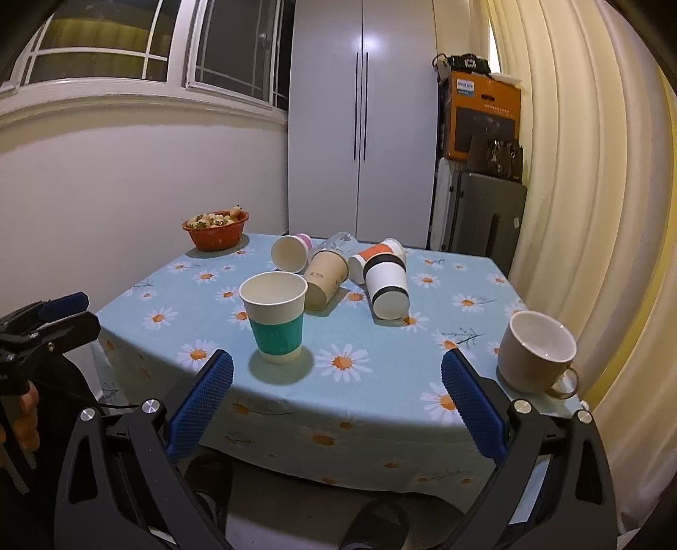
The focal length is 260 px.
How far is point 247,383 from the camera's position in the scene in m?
0.257

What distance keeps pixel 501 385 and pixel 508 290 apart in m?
0.286

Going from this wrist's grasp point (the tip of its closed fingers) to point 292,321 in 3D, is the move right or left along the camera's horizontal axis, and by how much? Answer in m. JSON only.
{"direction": "left", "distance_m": 0.046}

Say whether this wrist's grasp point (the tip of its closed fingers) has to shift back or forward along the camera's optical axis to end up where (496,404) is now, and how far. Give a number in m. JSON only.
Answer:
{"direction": "back", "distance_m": 0.064}

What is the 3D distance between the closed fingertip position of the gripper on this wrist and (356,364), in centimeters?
17.7

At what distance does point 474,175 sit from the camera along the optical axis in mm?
1029

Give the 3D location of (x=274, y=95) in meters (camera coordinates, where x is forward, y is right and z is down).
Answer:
(1.346, -0.398, -1.211)

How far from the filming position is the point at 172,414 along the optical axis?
63mm

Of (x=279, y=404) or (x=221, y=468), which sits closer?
(x=279, y=404)

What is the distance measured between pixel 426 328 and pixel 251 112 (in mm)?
1380

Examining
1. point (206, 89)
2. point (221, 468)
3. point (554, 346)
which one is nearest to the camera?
point (554, 346)

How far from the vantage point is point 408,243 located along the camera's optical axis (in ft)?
5.796

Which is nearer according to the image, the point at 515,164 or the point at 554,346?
the point at 554,346

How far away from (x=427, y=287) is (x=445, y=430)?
11.57 inches

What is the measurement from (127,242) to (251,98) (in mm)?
1010

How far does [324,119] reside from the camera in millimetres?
1498

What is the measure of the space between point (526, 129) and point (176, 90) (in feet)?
5.324

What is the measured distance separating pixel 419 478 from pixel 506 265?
1.242 meters

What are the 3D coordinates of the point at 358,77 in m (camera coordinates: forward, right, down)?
(1.310, 0.153, -1.332)

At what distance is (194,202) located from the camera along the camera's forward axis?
0.923 m

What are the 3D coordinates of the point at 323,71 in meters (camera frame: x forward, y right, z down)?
(1.330, -0.080, -1.415)

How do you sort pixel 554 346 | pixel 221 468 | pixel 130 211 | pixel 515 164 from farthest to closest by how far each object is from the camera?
pixel 515 164 > pixel 130 211 > pixel 221 468 > pixel 554 346

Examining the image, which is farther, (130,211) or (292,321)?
(130,211)

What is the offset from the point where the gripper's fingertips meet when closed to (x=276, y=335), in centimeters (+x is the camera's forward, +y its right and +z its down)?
(13.7, -6.3, 2.2)

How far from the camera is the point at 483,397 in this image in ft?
0.233

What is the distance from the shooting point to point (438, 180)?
4.957ft

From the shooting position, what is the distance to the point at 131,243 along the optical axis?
0.638 meters
